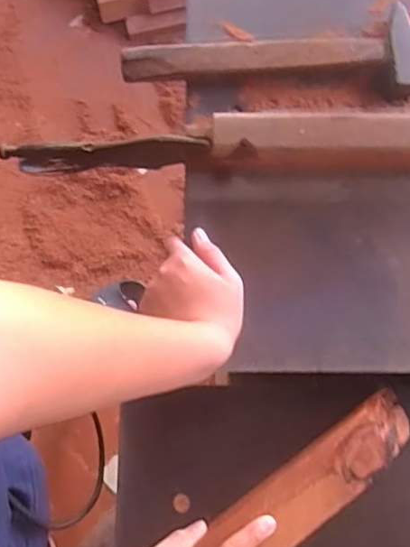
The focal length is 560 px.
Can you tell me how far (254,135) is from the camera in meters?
0.495

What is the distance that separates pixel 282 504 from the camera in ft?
1.590

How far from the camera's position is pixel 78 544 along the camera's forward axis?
1.193 m

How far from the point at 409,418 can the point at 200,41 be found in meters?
0.409

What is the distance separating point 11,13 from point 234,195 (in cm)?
122.2

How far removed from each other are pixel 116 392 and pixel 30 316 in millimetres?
90

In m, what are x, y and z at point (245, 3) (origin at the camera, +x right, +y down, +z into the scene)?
(0.043, -0.286, 0.570)

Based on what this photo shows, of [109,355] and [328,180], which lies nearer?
[109,355]

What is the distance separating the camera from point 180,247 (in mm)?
501

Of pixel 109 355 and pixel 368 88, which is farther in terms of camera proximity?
pixel 368 88

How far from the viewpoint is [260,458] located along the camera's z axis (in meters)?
0.533

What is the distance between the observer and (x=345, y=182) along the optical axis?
20.89 inches

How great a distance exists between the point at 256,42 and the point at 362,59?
10.6cm

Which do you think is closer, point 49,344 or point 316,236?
point 49,344

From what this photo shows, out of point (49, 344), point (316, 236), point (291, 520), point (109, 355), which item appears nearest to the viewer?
point (49, 344)

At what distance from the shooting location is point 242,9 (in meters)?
0.568

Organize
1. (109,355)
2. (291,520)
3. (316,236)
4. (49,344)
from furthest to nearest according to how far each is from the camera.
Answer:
(316,236), (291,520), (109,355), (49,344)

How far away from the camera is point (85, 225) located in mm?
1331

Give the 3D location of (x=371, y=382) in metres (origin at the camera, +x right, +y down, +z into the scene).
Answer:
(0.152, 0.098, 0.532)

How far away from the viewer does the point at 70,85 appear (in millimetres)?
1399

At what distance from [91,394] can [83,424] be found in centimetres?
96.7

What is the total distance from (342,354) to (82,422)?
862 mm

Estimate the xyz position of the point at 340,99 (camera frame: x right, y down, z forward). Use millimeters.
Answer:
(136, -174, 551)
